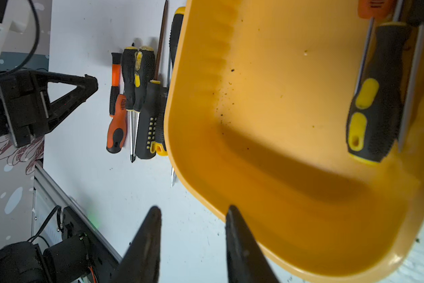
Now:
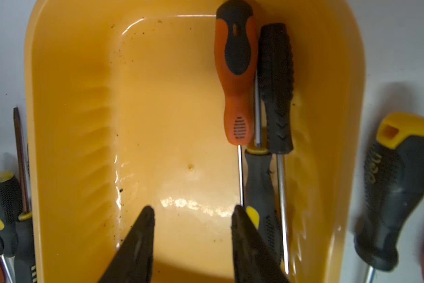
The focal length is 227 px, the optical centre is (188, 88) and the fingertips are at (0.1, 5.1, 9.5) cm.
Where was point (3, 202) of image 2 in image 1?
[144, 66]
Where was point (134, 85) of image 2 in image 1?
out of view
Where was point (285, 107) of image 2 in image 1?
out of view
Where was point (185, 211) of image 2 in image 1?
[289, 94]
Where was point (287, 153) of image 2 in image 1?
out of view
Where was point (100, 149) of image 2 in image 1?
[227, 28]
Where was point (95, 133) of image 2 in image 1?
[229, 11]
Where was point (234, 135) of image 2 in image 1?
[369, 4]
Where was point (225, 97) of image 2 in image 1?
out of view
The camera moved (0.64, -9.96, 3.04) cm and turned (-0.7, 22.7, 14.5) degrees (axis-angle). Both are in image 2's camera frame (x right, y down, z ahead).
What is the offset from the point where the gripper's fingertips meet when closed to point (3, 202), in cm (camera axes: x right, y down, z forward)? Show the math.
Match in image 1: (144, 66)
Lens distortion: small, but non-square pixels can throw off triangulation
Depth by eye ≈ 20.9 cm
Right of the camera ≈ -17.1 cm
Down from the camera ≈ 9.9 cm
Offset = (right, down, depth) - fingertips = (-17.1, 9.9, 20.9) - (0.1, 5.1, 9.5) = (-17.2, 4.8, 11.4) cm
Between the fingers? no
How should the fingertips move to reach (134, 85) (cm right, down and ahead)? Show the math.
Match in image 1: out of view, so can't triangulate
Depth by eye ≈ 17.7 cm
Right of the camera = (x - centre x) × depth / focal length = (134 - 188) × 17.7 / 227 = -4.2 cm
Down from the camera = (y - centre y) × depth / focal length = (85 - 88) × 17.7 / 227 = -0.2 cm
Offset = (right, down, depth) - fingertips = (-4.2, -0.2, 17.7) - (0.1, 5.1, 9.5) = (-4.3, -5.3, 8.2) cm
Between the fingers? no
